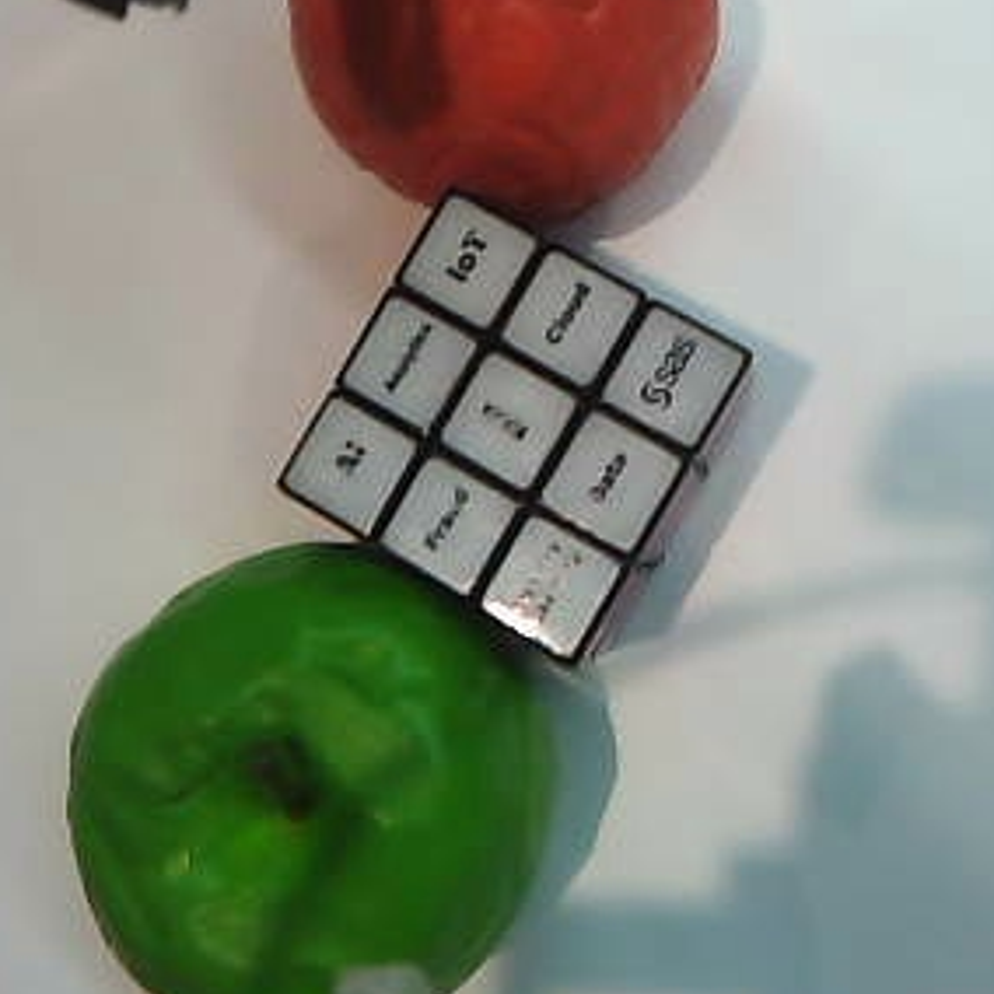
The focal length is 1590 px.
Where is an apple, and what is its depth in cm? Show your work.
Position in the image: (313, 789)
Edge pixels: (132, 975), (483, 624)
Size in pixels = √((483 - 132)² + (975 - 624)²) = 496 px
Real size ≈ 7.7 cm
Distance from the camera = focal length · real size / size in pixels = 1590 · 7.7 / 496 = 24.7 cm
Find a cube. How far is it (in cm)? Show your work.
Position in the image: (519, 425)
Edge pixels: (364, 334), (679, 517)
Size in pixels = √((679 - 364)² + (517 - 334)²) = 364 px
Real size ≈ 5.8 cm
Distance from the camera = focal length · real size / size in pixels = 1590 · 5.8 / 364 = 25.3 cm
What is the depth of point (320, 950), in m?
0.239
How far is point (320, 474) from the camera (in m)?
0.256
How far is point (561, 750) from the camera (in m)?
0.303
